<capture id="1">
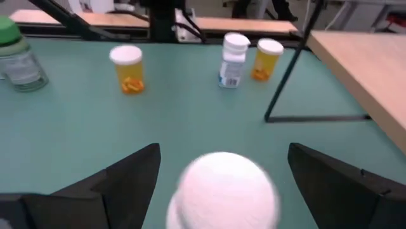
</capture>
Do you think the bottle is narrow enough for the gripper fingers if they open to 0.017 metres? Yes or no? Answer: no
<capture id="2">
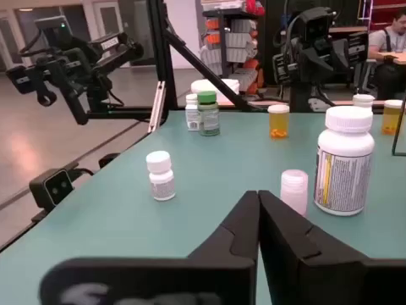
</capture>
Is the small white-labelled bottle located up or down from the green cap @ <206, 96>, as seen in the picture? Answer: down
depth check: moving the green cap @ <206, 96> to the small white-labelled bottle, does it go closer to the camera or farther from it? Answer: closer
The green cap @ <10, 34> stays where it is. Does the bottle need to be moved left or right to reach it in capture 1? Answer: left
